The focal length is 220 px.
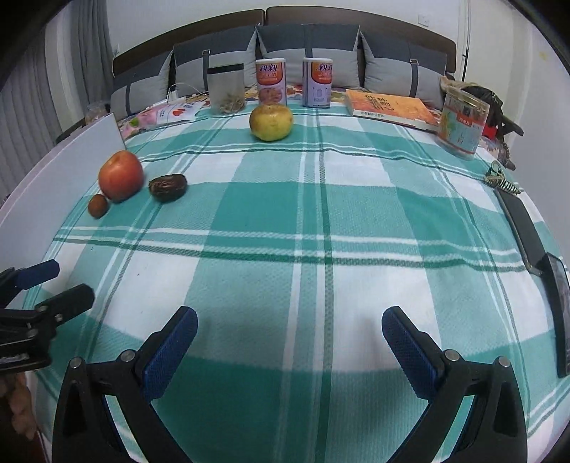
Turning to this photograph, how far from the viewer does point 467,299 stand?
12.6 cm

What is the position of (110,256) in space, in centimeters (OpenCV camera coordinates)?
(-17.5, 1.2, 16.4)

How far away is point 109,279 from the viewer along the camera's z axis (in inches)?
5.80

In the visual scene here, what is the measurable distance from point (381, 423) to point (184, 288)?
15.7cm

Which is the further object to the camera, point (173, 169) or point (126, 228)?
point (173, 169)

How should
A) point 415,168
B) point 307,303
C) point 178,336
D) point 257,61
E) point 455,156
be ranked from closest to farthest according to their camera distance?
point 178,336
point 307,303
point 415,168
point 455,156
point 257,61

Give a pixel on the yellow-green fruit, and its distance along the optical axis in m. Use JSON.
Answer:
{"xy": [271, 122], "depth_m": 0.261}

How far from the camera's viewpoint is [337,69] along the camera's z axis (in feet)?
2.915

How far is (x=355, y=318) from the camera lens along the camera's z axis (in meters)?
0.128

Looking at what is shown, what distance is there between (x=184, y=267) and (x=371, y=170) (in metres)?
0.221

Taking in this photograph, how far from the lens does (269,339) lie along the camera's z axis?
4.81 inches

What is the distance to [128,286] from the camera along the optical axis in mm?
144

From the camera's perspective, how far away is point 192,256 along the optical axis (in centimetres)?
16.4

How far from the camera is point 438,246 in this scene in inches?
6.31

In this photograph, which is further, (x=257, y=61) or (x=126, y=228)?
(x=257, y=61)

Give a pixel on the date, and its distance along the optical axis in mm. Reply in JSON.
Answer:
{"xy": [167, 187], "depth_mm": 198}

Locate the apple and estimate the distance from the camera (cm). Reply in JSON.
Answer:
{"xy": [121, 175], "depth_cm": 19.7}

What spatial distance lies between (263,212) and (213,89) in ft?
1.280

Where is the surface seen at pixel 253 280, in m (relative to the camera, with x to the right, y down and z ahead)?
(-0.024, 0.025, 0.149)

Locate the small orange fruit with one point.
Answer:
[98, 206]

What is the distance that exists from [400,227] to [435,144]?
28.0 cm
